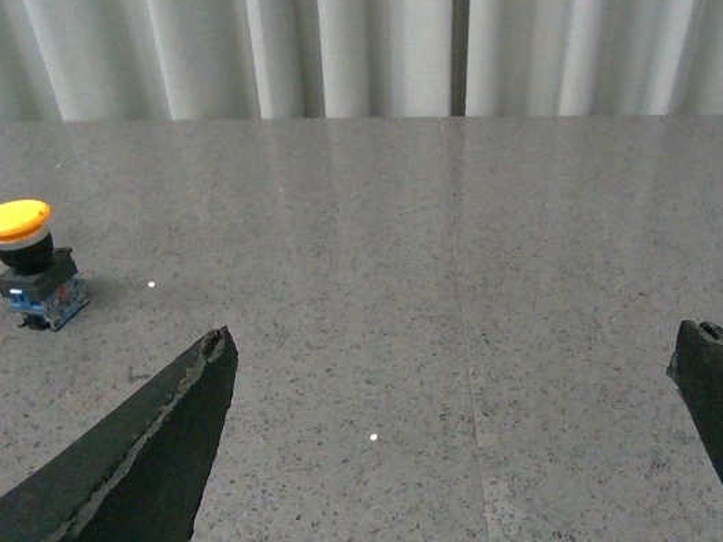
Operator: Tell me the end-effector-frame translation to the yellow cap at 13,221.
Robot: 23.0 centimeters to the left, 8.8 centimeters down, 19.5 centimeters forward
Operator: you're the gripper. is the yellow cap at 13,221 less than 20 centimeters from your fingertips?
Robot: No
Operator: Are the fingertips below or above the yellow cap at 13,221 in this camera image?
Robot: Below
